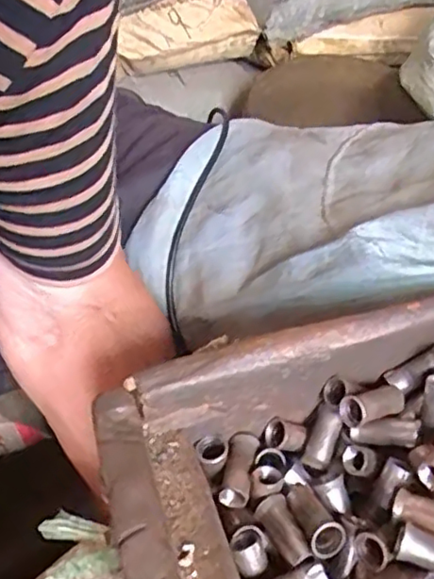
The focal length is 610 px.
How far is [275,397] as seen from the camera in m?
0.23

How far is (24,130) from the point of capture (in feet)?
0.73

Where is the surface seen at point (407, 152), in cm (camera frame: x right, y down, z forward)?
(10.4, -7.5, 32.5)

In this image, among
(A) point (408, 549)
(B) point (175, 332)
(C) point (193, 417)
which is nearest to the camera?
(A) point (408, 549)

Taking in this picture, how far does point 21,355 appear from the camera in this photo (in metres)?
0.34

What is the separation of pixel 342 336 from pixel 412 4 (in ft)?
3.34

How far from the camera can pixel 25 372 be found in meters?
0.34

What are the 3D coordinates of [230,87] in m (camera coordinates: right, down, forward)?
(0.023, -0.342, 1.015)

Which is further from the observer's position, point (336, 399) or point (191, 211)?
point (191, 211)

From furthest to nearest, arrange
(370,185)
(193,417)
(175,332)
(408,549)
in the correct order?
(175,332) → (370,185) → (193,417) → (408,549)

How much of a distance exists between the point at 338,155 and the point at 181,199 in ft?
0.31

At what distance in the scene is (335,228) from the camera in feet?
0.99

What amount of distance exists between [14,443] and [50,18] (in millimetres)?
362

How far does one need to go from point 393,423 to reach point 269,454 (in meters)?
0.05

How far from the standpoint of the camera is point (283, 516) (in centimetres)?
21.0

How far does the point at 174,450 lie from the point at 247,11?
0.86 m

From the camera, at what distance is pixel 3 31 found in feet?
0.64

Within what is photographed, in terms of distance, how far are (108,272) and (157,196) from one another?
0.07 meters

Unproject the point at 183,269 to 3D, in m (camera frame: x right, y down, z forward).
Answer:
(-0.019, -0.012, 0.351)

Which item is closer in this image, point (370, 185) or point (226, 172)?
point (370, 185)

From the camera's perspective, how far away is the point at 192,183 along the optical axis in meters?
0.36

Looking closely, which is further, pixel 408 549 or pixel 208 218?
pixel 208 218

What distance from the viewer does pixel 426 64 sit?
0.78m
